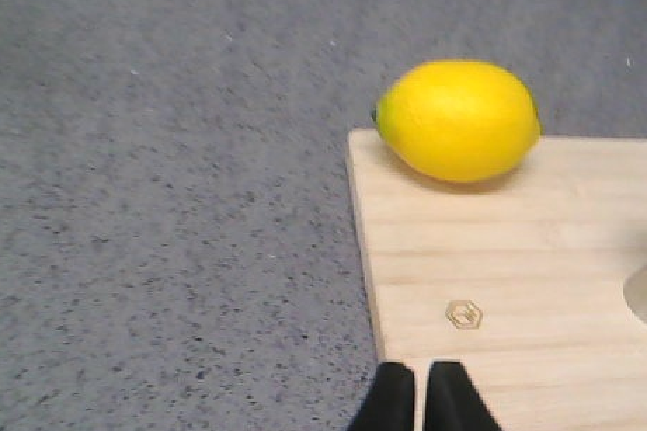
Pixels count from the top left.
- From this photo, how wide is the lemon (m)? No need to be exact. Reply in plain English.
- Roughly 0.07 m.
